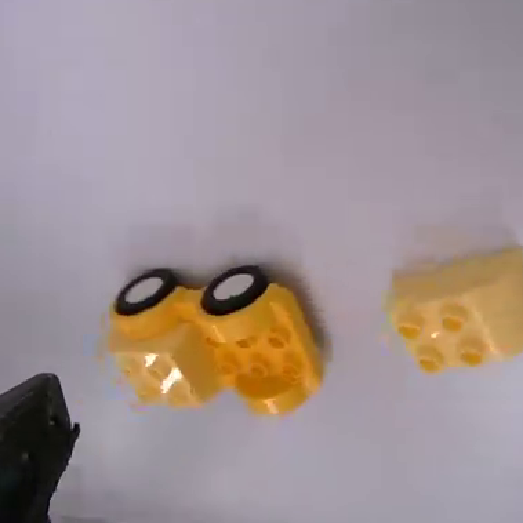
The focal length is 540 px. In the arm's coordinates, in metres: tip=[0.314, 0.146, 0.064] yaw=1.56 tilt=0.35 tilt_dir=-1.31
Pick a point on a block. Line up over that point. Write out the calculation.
Block: pixel (465, 309)
Spot straight below the gripper: (434, 164)
Error right in the picture ≈ 0.017 m
Error up in the picture ≈ -0.042 m
Picture right, in the arm's axes = (cos(yaw), sin(yaw)) = (cos(1.56), sin(1.56)) = (0.011, 1.000)
Picture up, in the arm's axes = (-sin(yaw), cos(yaw)) = (-1.000, 0.011)
Move = error right * picture right + error up * picture up = 0.017 * (0.011, 1.000) + (-0.042) * (-1.000, 0.011) = (0.042, 0.017) m
New position = tip + move = (0.314, 0.146) + (0.042, 0.017) = (0.356, 0.163) m
Distance to move = sqrt(0.042^2 + 0.017^2) = 0.045 m
Already lined up (within 0.02 m)? 0.045 >= 0.02, so no
